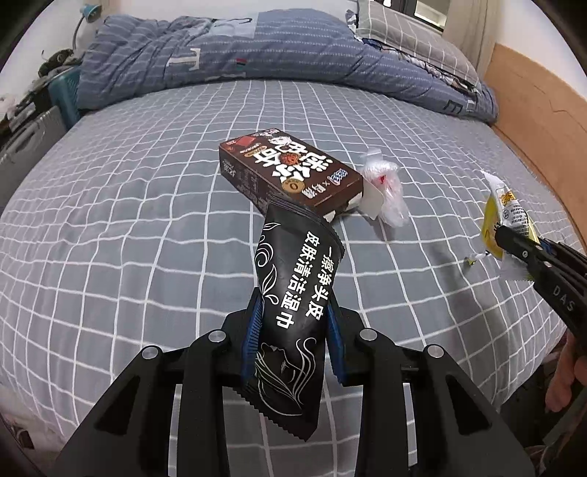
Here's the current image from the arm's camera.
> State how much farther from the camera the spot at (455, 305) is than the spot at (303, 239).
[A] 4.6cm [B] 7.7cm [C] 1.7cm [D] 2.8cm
B
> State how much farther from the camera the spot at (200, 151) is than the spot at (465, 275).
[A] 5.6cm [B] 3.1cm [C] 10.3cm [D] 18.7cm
C
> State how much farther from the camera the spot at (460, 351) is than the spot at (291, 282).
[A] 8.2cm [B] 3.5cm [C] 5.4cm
C
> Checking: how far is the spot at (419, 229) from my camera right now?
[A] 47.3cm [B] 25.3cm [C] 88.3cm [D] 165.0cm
B
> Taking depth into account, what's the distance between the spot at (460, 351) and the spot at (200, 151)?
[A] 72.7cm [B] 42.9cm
B
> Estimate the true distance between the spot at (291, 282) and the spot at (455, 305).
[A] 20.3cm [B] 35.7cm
A
